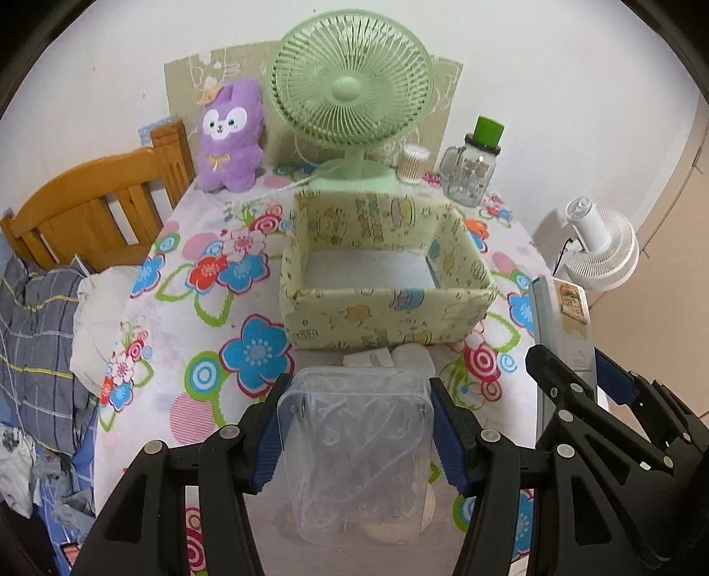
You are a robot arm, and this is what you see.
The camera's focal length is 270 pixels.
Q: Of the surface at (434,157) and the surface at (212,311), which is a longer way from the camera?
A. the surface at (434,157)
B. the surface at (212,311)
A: A
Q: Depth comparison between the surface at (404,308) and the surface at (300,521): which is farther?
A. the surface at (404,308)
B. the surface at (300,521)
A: A
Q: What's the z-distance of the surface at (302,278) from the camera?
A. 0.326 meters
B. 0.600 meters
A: A
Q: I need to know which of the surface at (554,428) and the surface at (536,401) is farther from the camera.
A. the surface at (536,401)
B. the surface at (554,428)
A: A
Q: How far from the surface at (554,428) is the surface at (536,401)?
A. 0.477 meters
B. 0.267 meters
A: B
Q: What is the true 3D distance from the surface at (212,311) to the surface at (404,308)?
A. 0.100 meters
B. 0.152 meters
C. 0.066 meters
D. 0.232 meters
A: D
